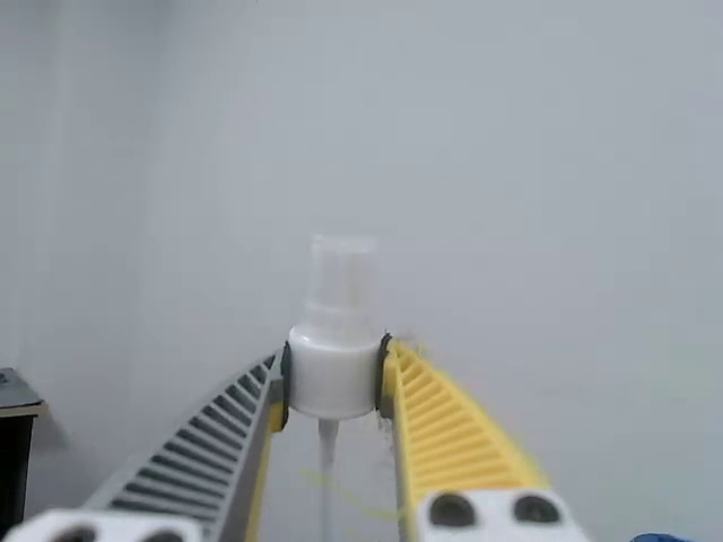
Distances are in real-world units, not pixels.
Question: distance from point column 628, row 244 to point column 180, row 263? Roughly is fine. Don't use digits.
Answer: seven hundred five millimetres

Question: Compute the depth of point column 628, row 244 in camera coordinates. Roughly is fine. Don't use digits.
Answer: four hundred seventy-three millimetres

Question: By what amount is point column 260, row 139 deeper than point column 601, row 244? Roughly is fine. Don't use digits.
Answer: three hundred eleven millimetres

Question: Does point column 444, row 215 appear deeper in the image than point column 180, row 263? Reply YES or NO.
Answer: NO

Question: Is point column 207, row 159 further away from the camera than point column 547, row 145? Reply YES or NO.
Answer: YES

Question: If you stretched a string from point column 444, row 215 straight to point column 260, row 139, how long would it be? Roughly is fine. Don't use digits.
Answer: three hundred fifty-one millimetres

